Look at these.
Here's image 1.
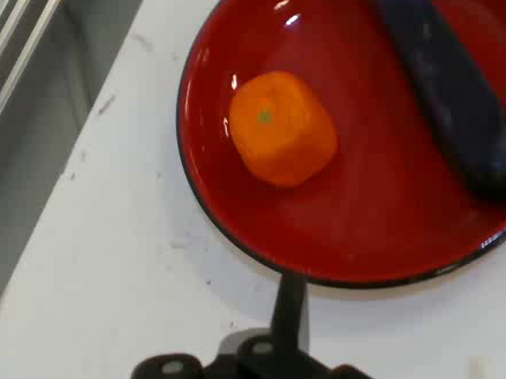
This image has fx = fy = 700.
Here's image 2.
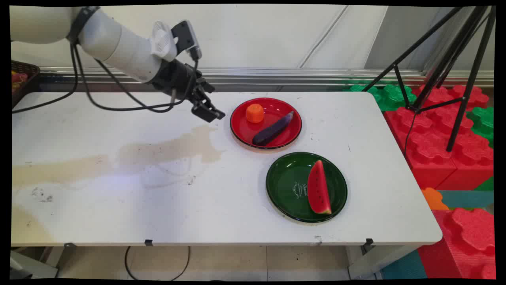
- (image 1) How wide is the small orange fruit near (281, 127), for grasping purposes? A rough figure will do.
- Approx. 0.06 m.
